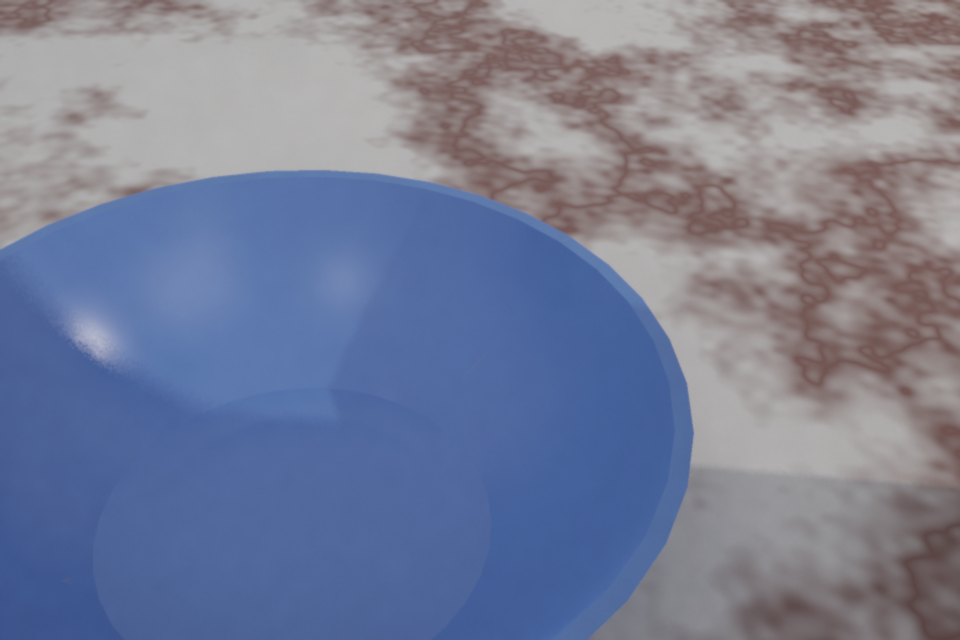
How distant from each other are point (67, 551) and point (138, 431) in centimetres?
3.1

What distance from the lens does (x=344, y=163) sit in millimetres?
300

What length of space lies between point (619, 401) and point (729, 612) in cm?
4.3

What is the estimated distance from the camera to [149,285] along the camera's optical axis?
0.208m

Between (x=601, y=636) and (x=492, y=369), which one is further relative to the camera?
(x=492, y=369)

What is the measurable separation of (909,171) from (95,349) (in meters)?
0.240

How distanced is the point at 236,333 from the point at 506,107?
0.495 feet

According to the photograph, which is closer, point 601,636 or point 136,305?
point 601,636

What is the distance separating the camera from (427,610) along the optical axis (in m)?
0.173

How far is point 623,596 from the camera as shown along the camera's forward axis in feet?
0.439

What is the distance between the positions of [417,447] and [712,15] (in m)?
0.269

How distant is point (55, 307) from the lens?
196 millimetres

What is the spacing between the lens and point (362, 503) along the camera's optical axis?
0.192 meters

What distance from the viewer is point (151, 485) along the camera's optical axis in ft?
0.633

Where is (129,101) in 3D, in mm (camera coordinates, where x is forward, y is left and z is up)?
(326, 113, 71)

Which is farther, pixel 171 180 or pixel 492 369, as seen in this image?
pixel 171 180

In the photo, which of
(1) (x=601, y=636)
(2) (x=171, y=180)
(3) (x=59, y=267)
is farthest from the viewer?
(2) (x=171, y=180)

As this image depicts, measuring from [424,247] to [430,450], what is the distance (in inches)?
1.72

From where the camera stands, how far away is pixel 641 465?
0.165 metres

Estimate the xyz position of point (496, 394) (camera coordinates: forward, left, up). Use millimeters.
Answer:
(204, -3, -15)

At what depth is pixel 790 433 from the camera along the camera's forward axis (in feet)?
0.710

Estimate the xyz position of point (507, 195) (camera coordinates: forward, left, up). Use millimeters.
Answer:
(289, -8, 36)

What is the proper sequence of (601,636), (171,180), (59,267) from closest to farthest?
(601,636)
(59,267)
(171,180)
